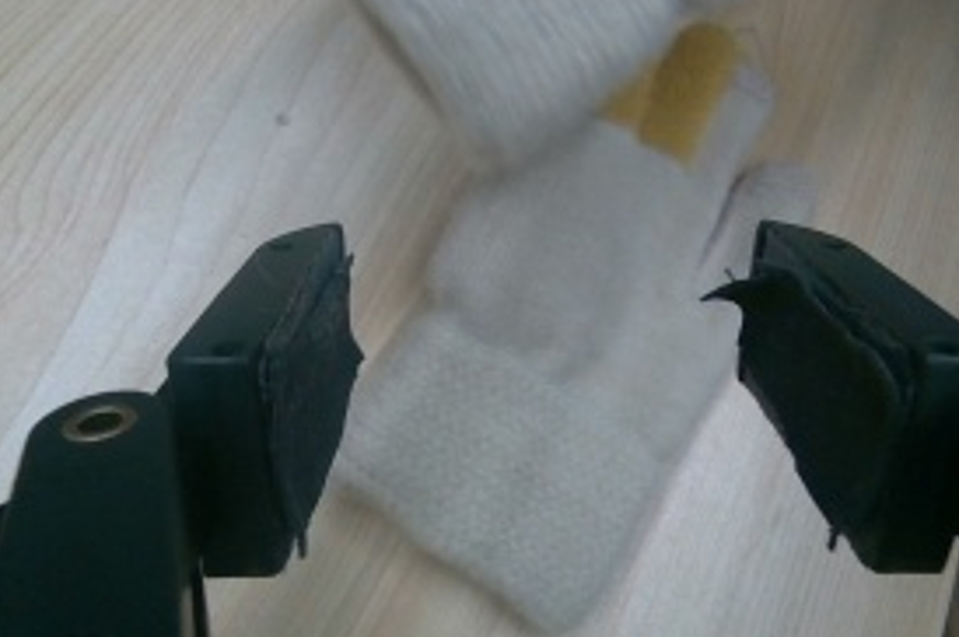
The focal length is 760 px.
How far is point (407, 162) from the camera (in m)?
0.234
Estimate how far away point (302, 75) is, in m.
0.240
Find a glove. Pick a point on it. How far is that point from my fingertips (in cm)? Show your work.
Where the fingertips would meet: at (531, 261), depth ≈ 10.8 cm
Glove: at (537, 393), depth ≈ 19.3 cm
Forward = object depth - fingertip depth = 19.3 - 10.8 = 8.5 cm
Right of the fingertips ≈ 0.5 cm
Down from the fingertips ≈ 3.0 cm
Straight-line distance = √(forward² + right² + down²) = √(8.5² + 0.5² + 3.0²) = 9.0 cm
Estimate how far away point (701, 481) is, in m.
0.210
